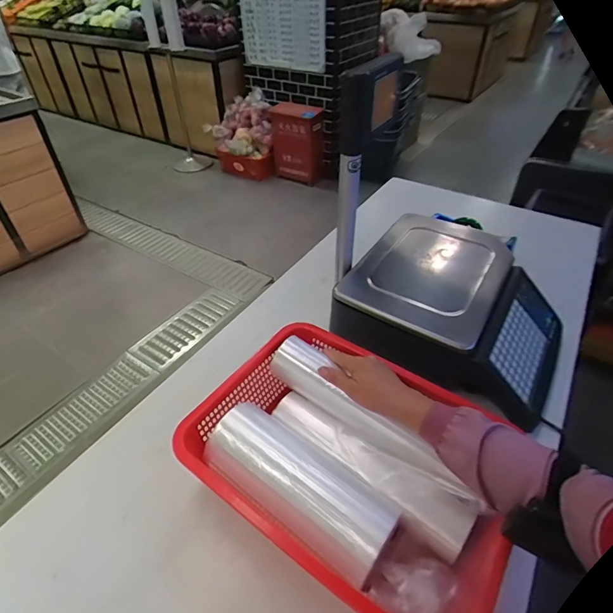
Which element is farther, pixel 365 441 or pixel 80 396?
pixel 80 396

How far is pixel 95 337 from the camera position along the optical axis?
92.55 inches

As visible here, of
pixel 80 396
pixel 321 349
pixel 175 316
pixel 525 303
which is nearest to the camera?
pixel 321 349

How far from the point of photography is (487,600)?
0.404 m

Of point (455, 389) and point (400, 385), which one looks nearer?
point (400, 385)

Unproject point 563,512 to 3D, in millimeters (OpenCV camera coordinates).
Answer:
(261, 209, 406)

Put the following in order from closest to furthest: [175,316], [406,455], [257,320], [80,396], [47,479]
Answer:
[406,455] → [257,320] → [47,479] → [80,396] → [175,316]

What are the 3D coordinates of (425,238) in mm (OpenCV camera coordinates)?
(253, -144, 846)

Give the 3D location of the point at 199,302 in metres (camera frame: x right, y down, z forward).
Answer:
(-0.608, -0.023, 2.264)

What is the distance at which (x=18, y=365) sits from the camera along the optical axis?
2.138 metres

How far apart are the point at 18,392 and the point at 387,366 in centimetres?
229.1

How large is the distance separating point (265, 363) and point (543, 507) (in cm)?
41.2

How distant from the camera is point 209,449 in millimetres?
556

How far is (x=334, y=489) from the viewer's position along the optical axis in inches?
20.00

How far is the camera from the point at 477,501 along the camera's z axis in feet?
1.591

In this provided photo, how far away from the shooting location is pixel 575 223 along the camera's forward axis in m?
1.150

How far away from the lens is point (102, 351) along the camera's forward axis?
2.339 meters

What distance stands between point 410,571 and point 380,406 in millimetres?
191

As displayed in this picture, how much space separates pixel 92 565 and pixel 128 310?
6.844 ft

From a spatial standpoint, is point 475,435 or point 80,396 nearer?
point 475,435

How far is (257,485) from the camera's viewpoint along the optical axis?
52.3 centimetres

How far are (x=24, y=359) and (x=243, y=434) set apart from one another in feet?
7.035

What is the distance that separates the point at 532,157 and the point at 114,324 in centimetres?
239.0
